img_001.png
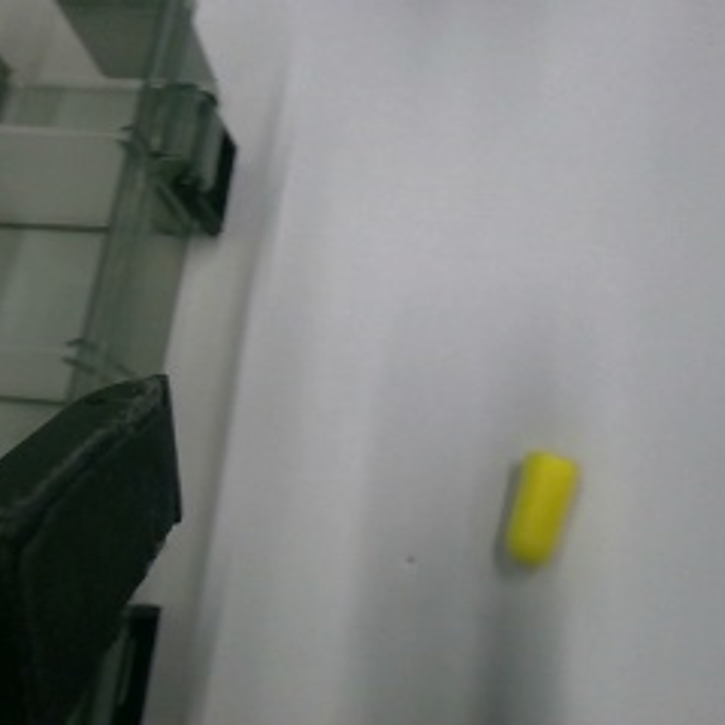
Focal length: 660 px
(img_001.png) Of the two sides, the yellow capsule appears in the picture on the right.
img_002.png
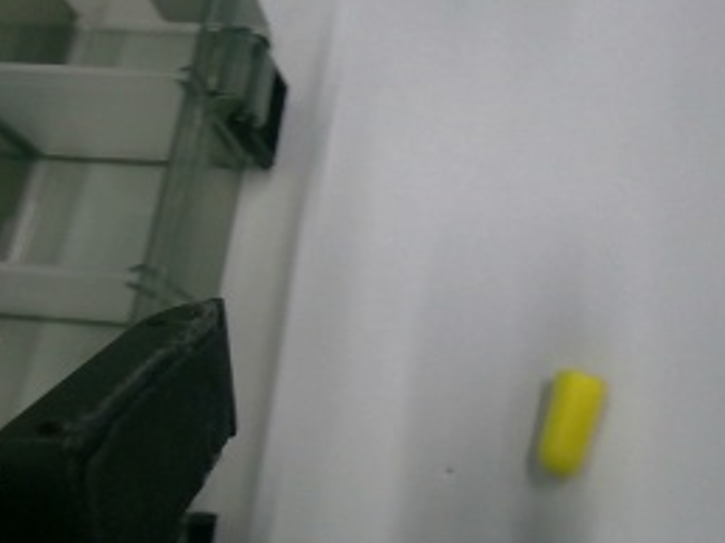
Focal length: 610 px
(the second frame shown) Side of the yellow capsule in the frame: right.
